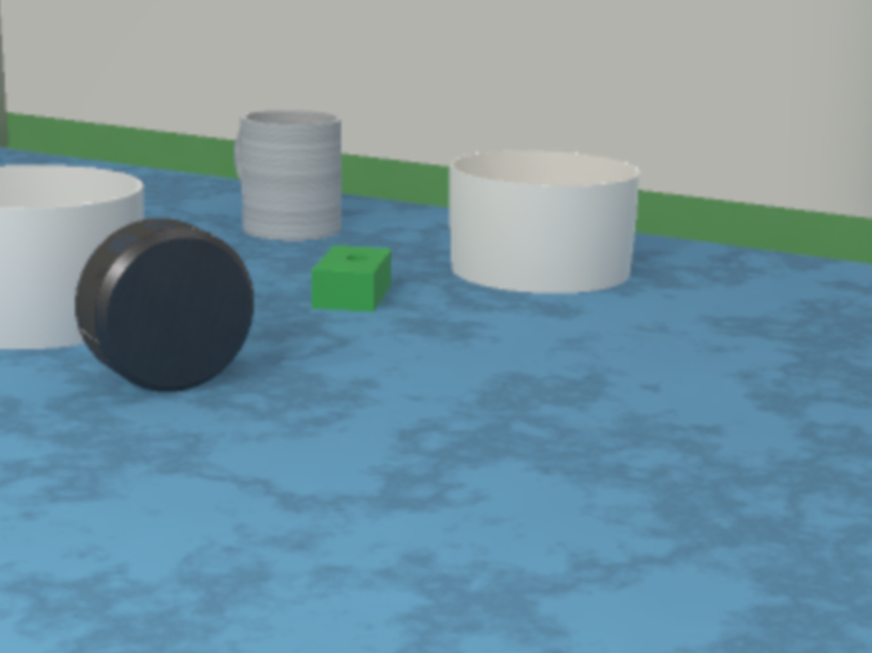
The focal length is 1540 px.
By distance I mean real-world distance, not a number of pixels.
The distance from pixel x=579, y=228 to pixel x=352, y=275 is 15.4 cm.
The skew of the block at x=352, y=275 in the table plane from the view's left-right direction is 82 deg.
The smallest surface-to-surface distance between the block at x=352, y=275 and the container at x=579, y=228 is 5.1 cm.
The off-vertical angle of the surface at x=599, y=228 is 2 deg.
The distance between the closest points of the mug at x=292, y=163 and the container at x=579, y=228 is 10.9 cm.
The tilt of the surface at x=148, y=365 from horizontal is 89 deg.
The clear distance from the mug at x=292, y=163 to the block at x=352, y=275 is 12.3 cm.
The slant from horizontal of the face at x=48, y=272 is 87 deg.
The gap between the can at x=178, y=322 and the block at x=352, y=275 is 12.2 cm.
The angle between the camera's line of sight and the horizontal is 16 deg.
